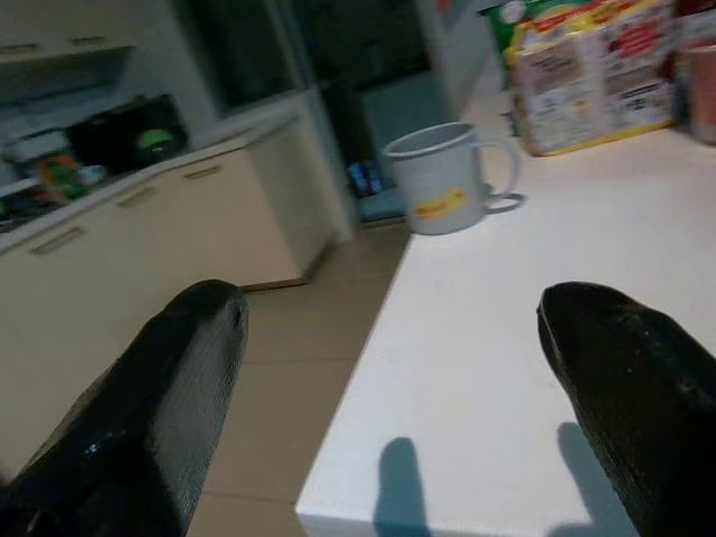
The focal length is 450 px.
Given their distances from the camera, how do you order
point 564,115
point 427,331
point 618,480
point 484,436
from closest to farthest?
point 618,480 → point 484,436 → point 427,331 → point 564,115

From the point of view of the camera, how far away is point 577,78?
44.7 cm

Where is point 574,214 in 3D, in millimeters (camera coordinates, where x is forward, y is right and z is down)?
(360, 171, -38)

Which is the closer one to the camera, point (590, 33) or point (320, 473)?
point (320, 473)

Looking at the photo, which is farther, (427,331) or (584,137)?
(584,137)

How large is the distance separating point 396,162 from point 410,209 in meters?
0.045

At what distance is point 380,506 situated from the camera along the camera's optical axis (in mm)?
187

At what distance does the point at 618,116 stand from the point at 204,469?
50.9 cm

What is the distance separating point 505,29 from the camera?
532 mm

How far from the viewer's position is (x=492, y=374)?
232mm

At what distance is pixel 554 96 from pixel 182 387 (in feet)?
1.607

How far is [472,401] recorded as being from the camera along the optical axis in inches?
8.66

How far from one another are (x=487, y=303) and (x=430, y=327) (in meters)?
0.040

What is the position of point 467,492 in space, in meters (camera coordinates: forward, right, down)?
(0.179, 0.043, 0.091)

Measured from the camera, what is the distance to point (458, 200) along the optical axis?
38.6 centimetres

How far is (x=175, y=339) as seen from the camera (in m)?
0.070

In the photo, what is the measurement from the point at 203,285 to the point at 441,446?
15.4 centimetres

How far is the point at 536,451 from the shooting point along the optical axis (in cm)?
18.5

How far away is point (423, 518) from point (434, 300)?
15.8cm

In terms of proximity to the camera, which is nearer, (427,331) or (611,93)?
(427,331)

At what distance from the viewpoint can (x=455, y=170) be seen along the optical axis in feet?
1.227

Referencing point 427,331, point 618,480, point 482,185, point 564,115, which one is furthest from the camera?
point 564,115

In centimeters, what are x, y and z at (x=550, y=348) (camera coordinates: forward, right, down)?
(9.8, 4.2, 1.9)
